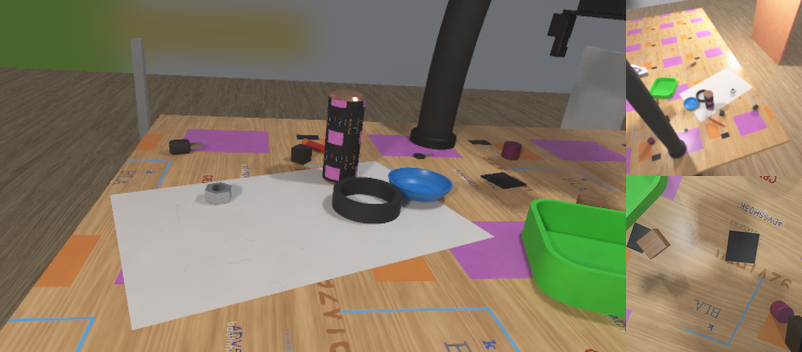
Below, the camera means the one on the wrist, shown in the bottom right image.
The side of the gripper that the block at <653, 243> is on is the left.
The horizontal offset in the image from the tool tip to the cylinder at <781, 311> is 0.131 m right.
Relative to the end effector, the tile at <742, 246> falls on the right.
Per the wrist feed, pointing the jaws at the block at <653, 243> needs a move up.
